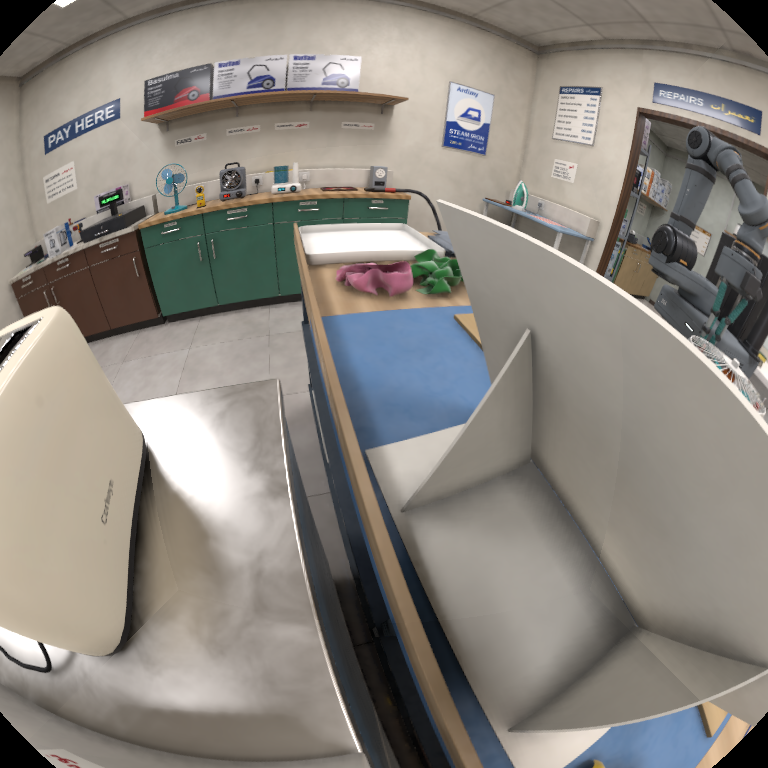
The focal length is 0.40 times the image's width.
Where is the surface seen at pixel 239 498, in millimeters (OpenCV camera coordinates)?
(-137, 108, 252)

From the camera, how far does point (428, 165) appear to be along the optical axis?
2300 mm

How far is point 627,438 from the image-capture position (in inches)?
4.70

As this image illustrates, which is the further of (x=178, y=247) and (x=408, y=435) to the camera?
(x=178, y=247)

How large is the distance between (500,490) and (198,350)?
208.4cm

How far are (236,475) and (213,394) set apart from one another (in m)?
0.131

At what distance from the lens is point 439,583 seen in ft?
0.764

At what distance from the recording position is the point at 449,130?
207.4 centimetres

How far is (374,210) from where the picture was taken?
1977 millimetres

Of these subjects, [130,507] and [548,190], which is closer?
[130,507]

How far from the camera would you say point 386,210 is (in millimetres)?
2001

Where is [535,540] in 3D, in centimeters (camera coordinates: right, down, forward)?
(15.9, 16.5, 26.4)

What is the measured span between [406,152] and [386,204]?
2.624ft

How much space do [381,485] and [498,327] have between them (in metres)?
0.197

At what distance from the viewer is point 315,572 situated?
0.284m

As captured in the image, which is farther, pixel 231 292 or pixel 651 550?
pixel 231 292

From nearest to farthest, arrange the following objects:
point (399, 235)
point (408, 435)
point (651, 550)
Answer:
1. point (651, 550)
2. point (408, 435)
3. point (399, 235)

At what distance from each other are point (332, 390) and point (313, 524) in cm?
33.3

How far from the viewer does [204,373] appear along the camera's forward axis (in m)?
1.649

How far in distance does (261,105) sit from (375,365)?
2606 mm

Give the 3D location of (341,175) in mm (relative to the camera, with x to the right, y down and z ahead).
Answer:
(-347, -1701, 2065)

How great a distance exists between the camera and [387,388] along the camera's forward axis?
0.425 m

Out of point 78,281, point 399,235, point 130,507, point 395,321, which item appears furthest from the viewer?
point 78,281
